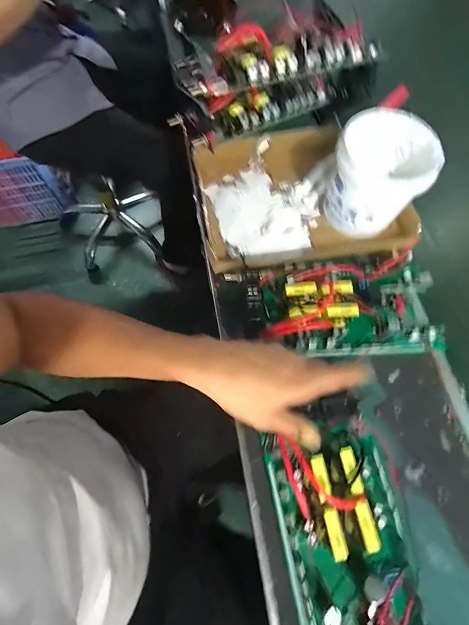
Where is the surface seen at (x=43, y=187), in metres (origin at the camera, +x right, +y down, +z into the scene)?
(-0.746, -0.488, 1.201)

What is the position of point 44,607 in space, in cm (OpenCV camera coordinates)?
(-14.1, 21.9, 22.8)

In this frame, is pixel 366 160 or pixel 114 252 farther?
pixel 114 252

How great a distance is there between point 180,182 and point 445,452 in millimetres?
1145

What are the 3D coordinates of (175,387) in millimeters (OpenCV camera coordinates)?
(-115, 146, 601)

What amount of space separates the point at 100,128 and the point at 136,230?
0.46 metres

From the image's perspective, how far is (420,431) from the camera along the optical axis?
0.37 metres

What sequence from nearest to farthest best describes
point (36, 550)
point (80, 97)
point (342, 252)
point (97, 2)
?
point (36, 550) < point (342, 252) < point (80, 97) < point (97, 2)

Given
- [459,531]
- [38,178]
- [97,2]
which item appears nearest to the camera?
[459,531]

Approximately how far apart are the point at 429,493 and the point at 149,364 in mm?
345

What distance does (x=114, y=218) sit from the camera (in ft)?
3.96

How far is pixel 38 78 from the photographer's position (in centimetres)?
69.6

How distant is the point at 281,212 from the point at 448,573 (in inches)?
19.19

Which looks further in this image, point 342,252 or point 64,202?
point 64,202

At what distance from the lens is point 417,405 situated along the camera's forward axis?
1.276 feet

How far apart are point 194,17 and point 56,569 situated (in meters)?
0.96

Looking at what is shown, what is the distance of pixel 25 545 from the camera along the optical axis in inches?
8.97

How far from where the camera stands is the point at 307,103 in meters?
0.51

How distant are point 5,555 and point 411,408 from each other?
420mm

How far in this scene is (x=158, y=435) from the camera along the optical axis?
57.0 centimetres

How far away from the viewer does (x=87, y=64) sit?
765mm

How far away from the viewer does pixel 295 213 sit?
0.49 metres

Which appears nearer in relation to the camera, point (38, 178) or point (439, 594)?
point (439, 594)
